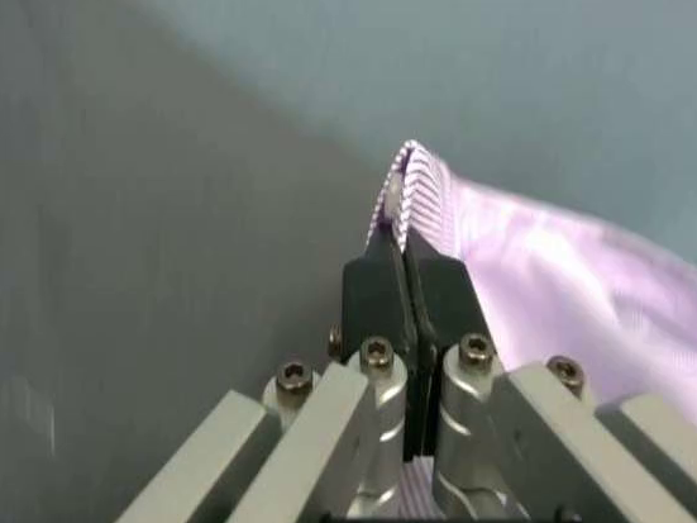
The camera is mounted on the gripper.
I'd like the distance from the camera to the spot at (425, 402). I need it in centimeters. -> 10.2 centimeters
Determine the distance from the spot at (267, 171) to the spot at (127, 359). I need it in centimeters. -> 13.9 centimeters
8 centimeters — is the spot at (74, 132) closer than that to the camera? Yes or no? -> no
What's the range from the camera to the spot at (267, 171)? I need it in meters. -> 0.279 meters
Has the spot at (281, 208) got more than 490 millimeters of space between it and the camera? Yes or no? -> no
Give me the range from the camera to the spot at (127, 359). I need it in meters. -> 0.169 meters
